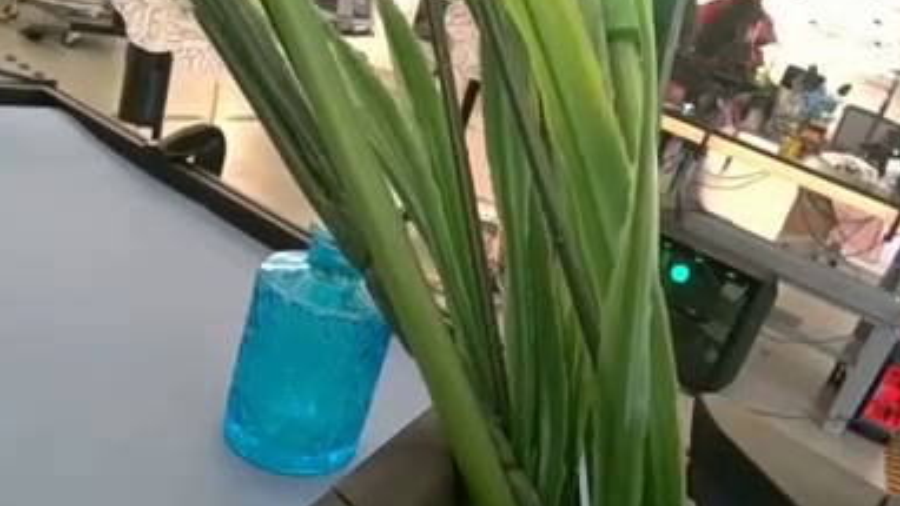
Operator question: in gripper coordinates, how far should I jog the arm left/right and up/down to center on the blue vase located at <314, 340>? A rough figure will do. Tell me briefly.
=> Go 95 mm left and 71 mm down.
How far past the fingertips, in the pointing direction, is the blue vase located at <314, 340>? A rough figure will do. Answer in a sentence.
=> Ignoring sideways offset, the blue vase located at <314, 340> is ahead of the fingertips along the approach axis by 194 mm.
